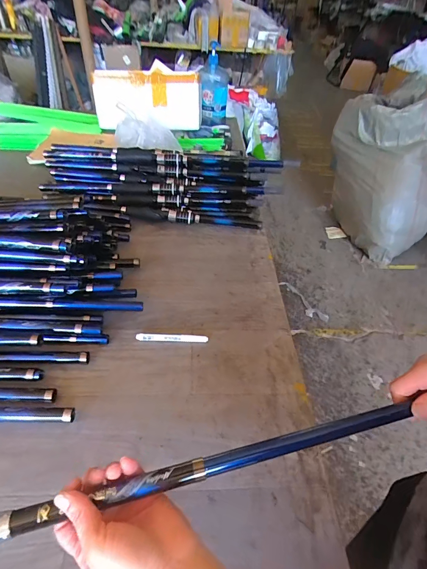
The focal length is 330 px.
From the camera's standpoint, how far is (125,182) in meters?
0.802

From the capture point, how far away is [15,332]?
0.510 meters

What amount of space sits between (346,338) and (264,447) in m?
1.367

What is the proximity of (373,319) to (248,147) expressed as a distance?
1.754 m

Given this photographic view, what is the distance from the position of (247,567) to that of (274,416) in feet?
0.572

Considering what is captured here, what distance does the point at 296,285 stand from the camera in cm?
182.5

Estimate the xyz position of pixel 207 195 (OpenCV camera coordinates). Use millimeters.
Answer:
(-14, -218, 804)

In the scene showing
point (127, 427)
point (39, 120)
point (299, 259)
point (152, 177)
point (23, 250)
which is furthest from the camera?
point (299, 259)

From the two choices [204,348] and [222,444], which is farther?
[204,348]

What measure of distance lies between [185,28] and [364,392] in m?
2.482

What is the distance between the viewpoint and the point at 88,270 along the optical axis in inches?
23.23

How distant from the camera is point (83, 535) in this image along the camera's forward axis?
0.252m

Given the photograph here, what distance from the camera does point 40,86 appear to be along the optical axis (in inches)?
90.62

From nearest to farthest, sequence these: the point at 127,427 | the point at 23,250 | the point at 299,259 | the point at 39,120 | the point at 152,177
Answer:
the point at 127,427, the point at 23,250, the point at 152,177, the point at 39,120, the point at 299,259

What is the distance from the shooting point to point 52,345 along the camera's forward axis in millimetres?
529

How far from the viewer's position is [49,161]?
80.9 cm

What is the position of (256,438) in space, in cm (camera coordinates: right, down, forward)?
(6.0, 21.5, 45.5)

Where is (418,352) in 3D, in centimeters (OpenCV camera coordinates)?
(96.3, 31.7, 153.3)

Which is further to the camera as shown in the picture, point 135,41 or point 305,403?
point 135,41

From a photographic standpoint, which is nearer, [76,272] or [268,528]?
[268,528]

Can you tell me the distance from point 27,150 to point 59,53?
1.713 metres

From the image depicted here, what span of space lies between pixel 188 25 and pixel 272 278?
230.0 centimetres

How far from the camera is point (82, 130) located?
41.97 inches
